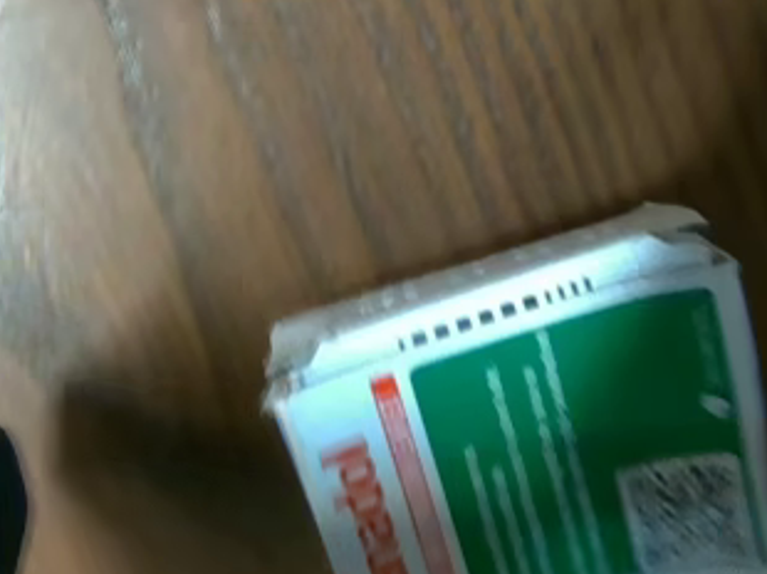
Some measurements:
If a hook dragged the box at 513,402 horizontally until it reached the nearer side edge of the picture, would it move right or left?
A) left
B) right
B) right

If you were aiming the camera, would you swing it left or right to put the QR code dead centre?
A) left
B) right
B) right

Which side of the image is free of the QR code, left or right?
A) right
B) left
B) left

